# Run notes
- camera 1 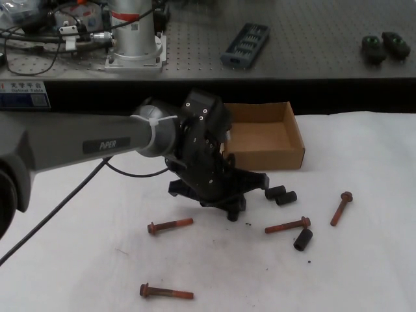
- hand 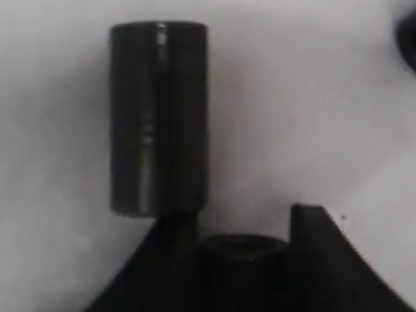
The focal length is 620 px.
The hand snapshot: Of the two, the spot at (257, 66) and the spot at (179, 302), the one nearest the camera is the spot at (179, 302).
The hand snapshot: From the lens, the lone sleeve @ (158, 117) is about 106 millimeters away.
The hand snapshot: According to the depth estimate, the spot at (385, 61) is 136 millimeters from the camera.
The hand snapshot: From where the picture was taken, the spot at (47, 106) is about 113 millimeters away.
